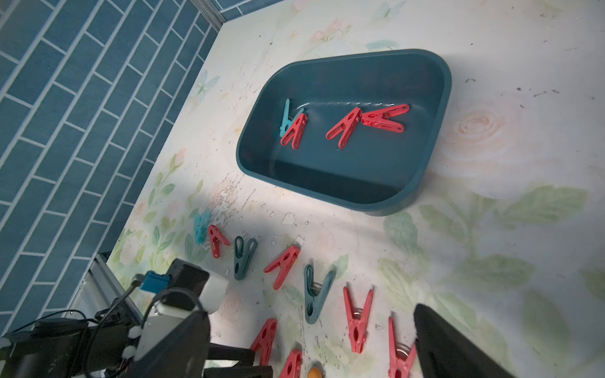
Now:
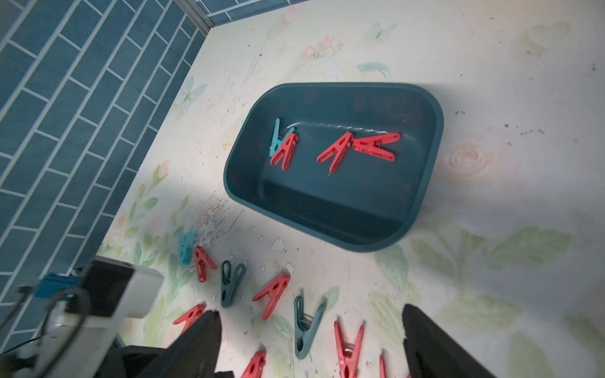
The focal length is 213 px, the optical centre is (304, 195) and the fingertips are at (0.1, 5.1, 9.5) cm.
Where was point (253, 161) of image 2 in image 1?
[264, 141]
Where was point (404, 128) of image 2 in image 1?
[412, 99]
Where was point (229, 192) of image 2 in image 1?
[242, 168]
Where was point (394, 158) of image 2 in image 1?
[402, 129]
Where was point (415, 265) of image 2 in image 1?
[424, 230]
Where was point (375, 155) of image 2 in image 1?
[383, 127]
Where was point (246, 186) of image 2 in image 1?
[258, 163]
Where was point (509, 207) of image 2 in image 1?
[521, 168]
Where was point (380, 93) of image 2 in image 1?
[388, 62]
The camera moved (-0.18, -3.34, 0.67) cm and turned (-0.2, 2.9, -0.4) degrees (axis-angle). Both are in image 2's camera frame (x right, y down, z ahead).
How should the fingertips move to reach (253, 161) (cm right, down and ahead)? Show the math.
Same point in image 1: (264, 141)
Lens distortion: small, but non-square pixels can throw off triangulation
Estimated depth: about 32.2 cm
Right of the camera: about -7.8 cm
Down from the camera: about -4.9 cm
Offset = (right, down, depth) - fingertips = (-7.8, -4.9, 32.2) - (0.1, 5.1, 9.5) = (-7.9, -10.0, 22.7) cm
If I closed now, would that point be between the fingertips? no
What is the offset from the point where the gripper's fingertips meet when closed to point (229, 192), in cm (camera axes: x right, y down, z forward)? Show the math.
Same point in image 1: (242, 168)
Lens distortion: small
With the camera's turn undone = (242, 168) rotated by (0.2, -2.9, 0.4) degrees = (230, 166)
Disparity in y = 166 - 192 = -26 px
Pixels from centre = 166 - 195 = -29 px
Depth = (focal length * move down - pixels from centre * move ahead) / disparity = (213 * (-3.34) - (-29) * 0.67) / (-26) = (-711.42 - (-19.43)) / (-26) = -691.99 / (-26) = 26.6 cm
Right of the camera: about -9.5 cm
Down from the camera: about -0.3 cm
Offset = (right, down, depth) - fingertips = (-9.5, -0.3, 26.6) - (0.1, 5.1, 9.5) = (-9.6, -5.4, 17.1) cm
If I closed now, would that point be between the fingertips? no
